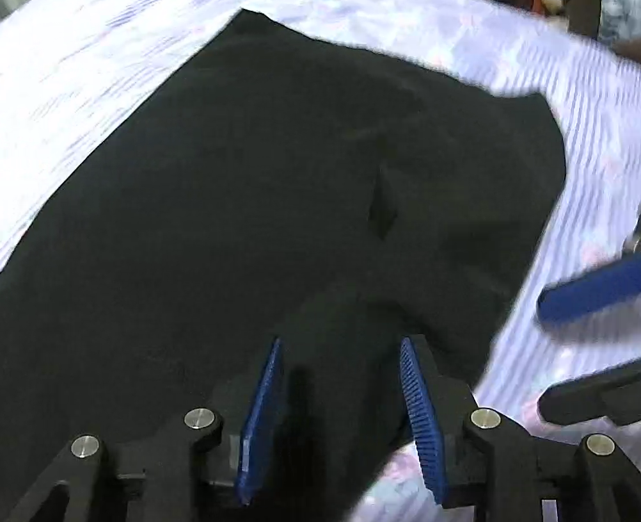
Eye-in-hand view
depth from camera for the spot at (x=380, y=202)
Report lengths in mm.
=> Roughly 189 millimeters
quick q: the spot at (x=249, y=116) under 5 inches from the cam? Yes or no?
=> No
